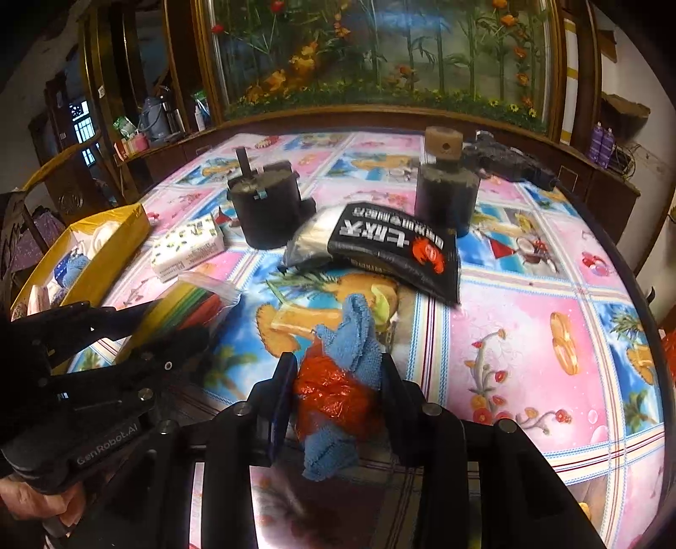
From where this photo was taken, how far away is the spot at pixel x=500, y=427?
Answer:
0.062 metres
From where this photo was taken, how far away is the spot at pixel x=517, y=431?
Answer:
0.058 metres
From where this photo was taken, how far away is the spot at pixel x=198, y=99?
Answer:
1.115 metres
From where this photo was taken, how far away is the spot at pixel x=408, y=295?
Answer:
0.177 metres
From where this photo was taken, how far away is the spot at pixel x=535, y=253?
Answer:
0.196 metres
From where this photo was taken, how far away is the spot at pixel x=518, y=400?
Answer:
0.114 metres
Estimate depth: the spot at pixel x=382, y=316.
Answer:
0.167 metres
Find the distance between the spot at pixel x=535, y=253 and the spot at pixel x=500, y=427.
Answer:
0.213 metres
